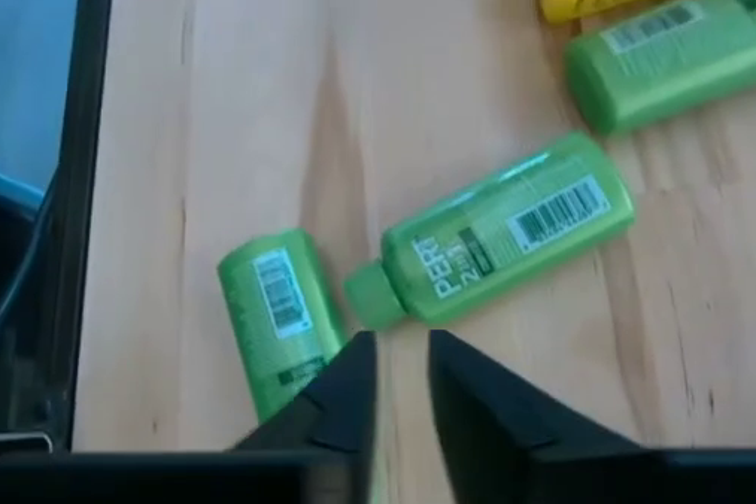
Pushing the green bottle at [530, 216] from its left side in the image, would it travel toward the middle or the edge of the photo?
the edge
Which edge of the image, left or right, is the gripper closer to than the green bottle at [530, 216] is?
left
